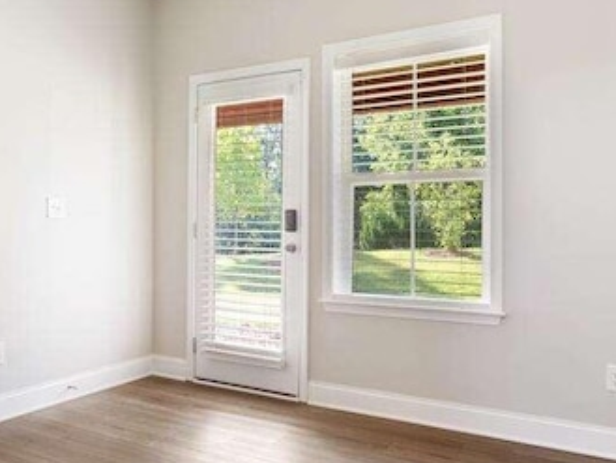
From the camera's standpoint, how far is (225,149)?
4.19m

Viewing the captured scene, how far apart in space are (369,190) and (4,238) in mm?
2205

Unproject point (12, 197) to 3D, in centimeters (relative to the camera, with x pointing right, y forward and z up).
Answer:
(-177, 339, 20)

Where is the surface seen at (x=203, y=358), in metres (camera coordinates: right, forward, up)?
(-0.76, 4.24, -0.92)

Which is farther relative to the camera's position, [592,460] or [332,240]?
[332,240]

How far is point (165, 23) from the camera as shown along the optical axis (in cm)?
442

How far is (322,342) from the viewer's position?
3820 mm

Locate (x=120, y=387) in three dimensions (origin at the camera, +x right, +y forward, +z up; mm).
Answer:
(-1315, 4059, -1086)

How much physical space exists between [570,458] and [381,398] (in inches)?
40.0

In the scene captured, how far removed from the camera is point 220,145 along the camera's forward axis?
13.8ft

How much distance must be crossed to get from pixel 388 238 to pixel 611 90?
53.8 inches

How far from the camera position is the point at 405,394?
355 cm

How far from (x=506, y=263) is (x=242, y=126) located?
1.94 metres

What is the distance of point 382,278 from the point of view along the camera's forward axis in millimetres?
3649

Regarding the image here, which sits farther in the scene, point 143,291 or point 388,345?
point 143,291

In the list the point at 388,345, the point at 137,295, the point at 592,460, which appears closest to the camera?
the point at 592,460

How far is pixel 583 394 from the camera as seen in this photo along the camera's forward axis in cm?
315

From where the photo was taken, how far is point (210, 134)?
4238 mm

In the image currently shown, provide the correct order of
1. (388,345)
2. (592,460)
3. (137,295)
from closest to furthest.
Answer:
(592,460)
(388,345)
(137,295)

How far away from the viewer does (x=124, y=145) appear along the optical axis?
4.23 m

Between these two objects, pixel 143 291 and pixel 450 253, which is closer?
pixel 450 253

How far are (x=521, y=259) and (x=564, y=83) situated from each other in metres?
0.93

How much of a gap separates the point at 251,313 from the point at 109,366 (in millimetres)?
1082
